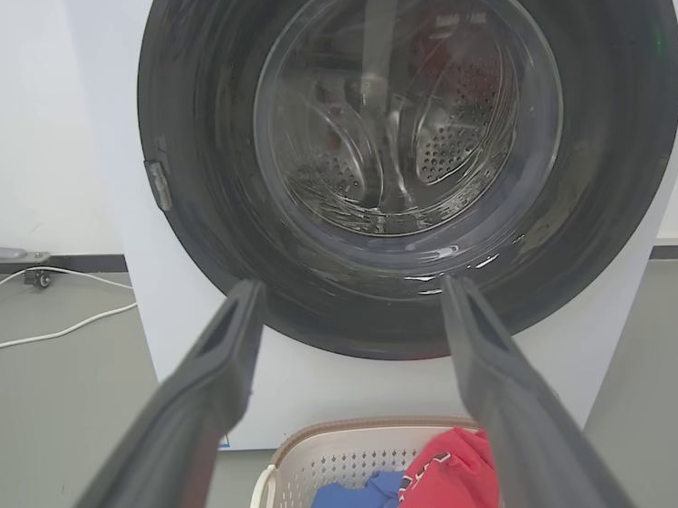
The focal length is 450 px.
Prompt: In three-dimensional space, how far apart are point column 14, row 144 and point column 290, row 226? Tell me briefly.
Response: About 908mm.

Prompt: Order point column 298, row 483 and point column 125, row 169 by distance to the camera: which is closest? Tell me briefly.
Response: Point column 125, row 169.

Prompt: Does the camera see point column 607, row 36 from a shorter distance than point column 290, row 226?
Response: Yep

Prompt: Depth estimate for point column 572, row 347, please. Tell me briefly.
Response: 566mm or so.

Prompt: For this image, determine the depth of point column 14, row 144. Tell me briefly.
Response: About 1050mm from the camera.

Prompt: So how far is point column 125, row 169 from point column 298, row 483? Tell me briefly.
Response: roughly 405mm

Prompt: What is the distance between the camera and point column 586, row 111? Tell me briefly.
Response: Depth: 397mm.

